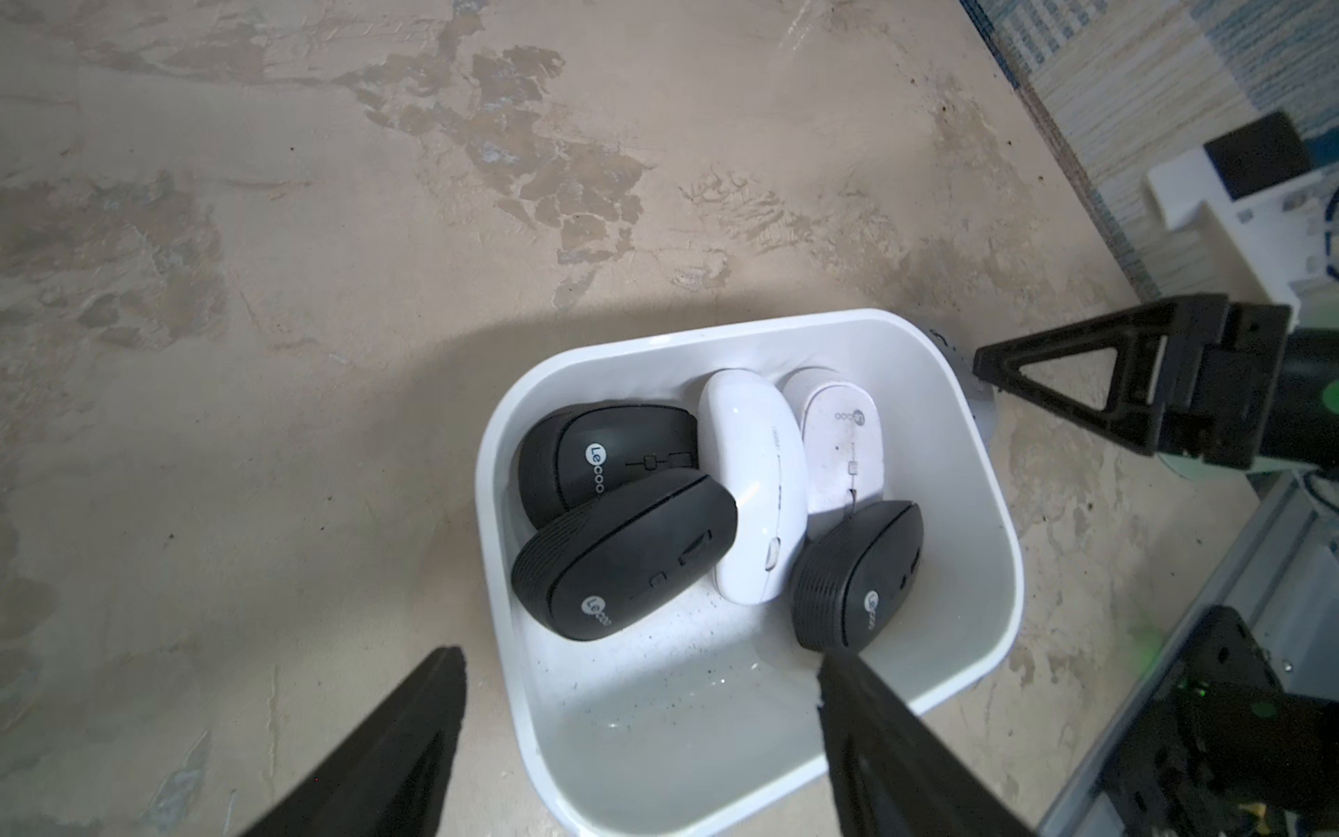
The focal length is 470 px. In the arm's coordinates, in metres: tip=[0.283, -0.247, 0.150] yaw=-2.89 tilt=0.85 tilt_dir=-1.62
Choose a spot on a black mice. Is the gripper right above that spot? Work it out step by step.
Black mice: pixel (623, 557)
Going straight down, the gripper lands at: (573, 630)
Gap right in the picture ≈ 0.014 m
Gap up in the picture ≈ 0.024 m
Picture right, in the arm's axes = (cos(yaw), sin(yaw)) = (cos(-2.89), sin(-2.89)) = (-0.969, -0.249)
Picture up, in the arm's axes = (-sin(yaw), cos(yaw)) = (0.249, -0.969)
Move = gap right * picture right + gap up * picture up = 0.014 * (-0.969, -0.249) + 0.024 * (0.249, -0.969) = (-0.008, -0.027) m
New position = tip + move = (0.283, -0.247) + (-0.008, -0.027) = (0.275, -0.274) m
Distance to move = sqrt((-0.008)^2 + (-0.027)^2) = 0.028 m
Lined up (within 0.02 m)? 0.028 >= 0.02, so no
